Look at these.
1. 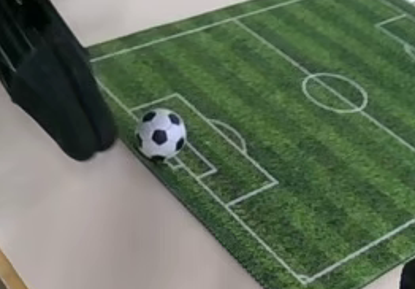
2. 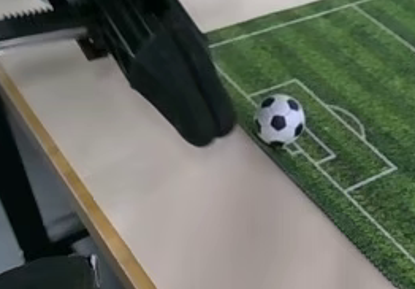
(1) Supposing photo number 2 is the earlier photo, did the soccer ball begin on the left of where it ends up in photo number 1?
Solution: no
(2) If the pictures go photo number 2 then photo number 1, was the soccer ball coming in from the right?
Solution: yes
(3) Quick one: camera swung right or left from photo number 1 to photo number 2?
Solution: left
